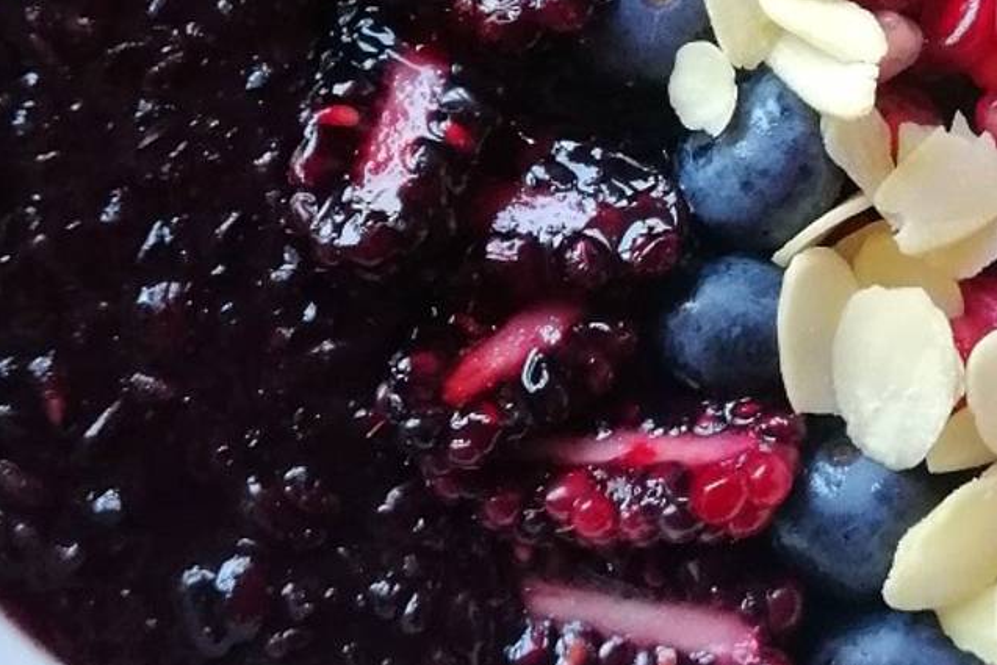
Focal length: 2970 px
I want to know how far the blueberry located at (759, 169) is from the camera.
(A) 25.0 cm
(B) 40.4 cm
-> A
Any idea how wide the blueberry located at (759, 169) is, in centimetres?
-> 1.4 cm
